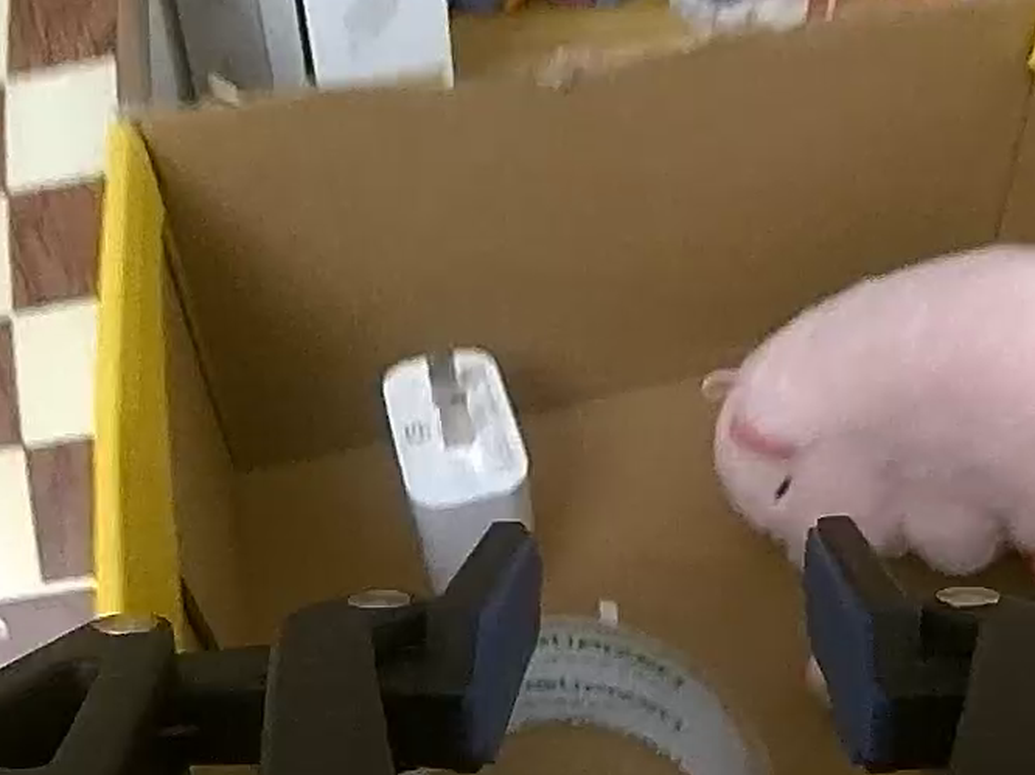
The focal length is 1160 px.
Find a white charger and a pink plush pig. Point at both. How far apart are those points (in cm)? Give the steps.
White charger: pixel (456, 458), depth ≈ 25.0 cm
Pink plush pig: pixel (961, 404), depth ≈ 24.5 cm
Difference across the image ≈ 11.1 cm
Depth difference = 25.0 - 24.5 = 0.5 cm
Distance = sqrt(difference across the image^2 + depth difference^2) = sqrt(11.1^2 + 0.5^2) = 11.1 cm
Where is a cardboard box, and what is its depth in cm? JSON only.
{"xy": [137, 375], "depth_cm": 18.6}
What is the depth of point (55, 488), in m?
0.225
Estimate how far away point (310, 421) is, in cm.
29.9
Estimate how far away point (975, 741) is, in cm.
7.6
